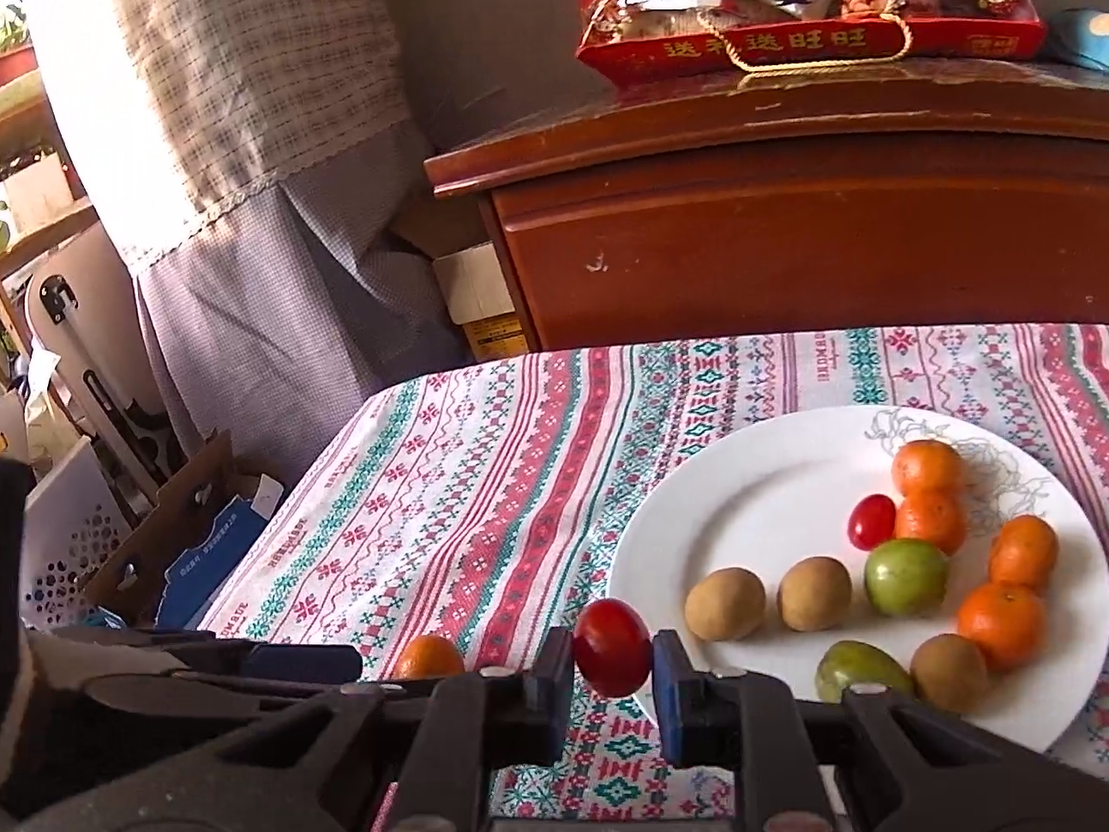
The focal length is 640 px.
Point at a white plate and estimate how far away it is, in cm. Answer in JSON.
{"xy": [768, 495], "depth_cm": 29.0}
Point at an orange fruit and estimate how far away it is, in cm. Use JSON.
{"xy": [1001, 615], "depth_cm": 18.2}
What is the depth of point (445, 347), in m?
0.64
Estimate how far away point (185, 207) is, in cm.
46.4
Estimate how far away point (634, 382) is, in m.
0.40
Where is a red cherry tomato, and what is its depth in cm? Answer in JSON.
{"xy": [610, 635], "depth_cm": 14.2}
